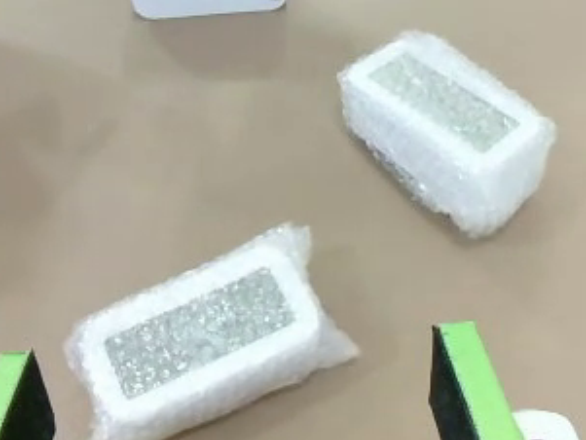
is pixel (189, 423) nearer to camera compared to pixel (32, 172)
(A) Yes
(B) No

A

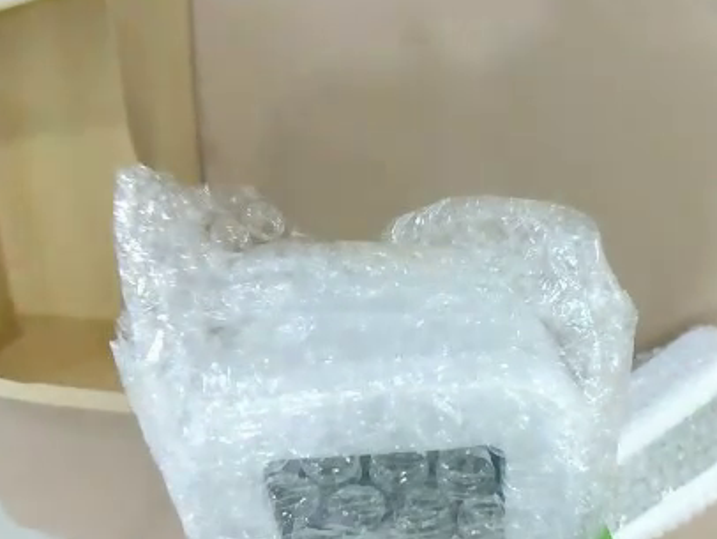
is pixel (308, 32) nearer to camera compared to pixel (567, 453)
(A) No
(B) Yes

A

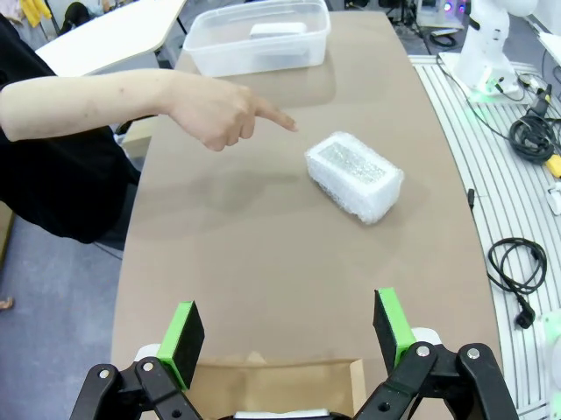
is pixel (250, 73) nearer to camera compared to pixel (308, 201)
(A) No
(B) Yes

A

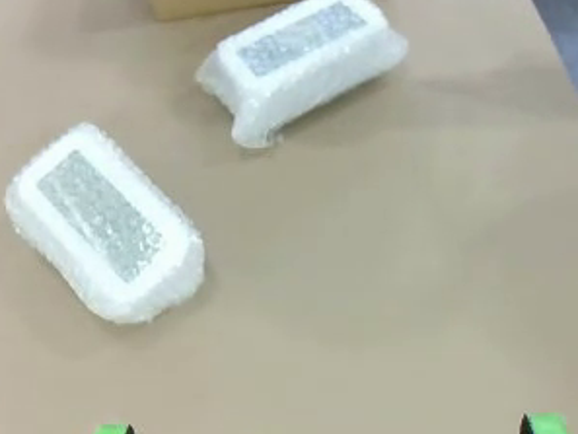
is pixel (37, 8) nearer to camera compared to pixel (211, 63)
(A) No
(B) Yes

A

